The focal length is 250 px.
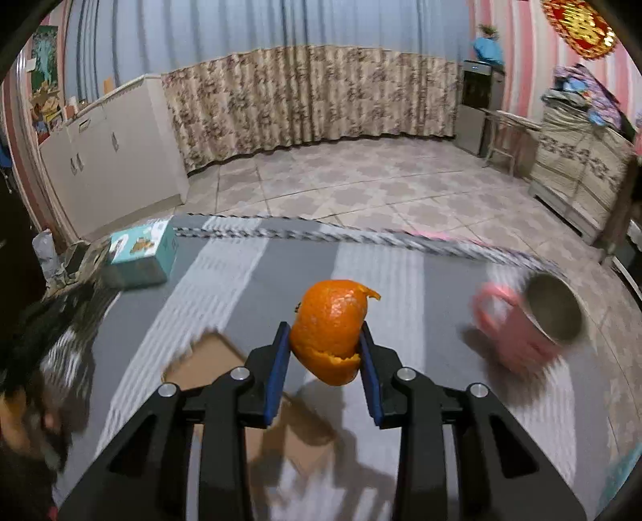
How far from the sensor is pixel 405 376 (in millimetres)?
72

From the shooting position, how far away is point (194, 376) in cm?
17.5

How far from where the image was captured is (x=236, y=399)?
0.208 ft

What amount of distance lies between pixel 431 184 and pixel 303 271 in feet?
4.97

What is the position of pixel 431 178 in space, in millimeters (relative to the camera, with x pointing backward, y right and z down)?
(-1543, 771, -596)

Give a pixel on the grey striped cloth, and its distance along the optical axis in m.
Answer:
[240, 289], 0.251 m

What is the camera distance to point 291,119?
1859 millimetres

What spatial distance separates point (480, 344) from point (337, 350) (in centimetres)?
16.9

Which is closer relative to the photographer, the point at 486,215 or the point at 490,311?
the point at 490,311

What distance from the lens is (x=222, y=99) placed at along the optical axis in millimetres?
1555

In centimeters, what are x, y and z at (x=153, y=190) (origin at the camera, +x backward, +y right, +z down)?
(-130.3, -111.2, -47.8)

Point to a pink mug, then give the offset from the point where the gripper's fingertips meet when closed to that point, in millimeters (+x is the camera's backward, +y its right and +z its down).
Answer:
(529, 320), offset (-1, 152, 6)

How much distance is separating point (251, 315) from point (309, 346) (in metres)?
0.14

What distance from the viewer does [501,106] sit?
161.4 centimetres

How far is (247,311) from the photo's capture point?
9.06 inches

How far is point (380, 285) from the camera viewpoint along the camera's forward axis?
24.5 cm

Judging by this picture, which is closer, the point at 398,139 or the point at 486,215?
the point at 486,215

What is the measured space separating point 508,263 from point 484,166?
2200mm

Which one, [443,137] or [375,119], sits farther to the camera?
[443,137]
